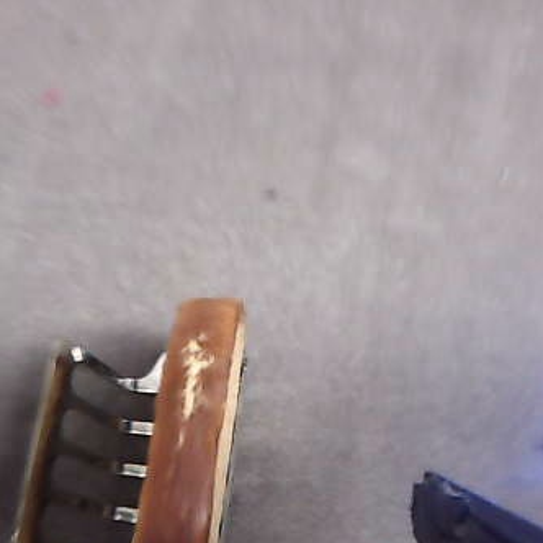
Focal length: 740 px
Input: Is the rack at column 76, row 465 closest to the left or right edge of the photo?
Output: Left.
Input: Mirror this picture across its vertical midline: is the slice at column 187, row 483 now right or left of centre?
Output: Right.
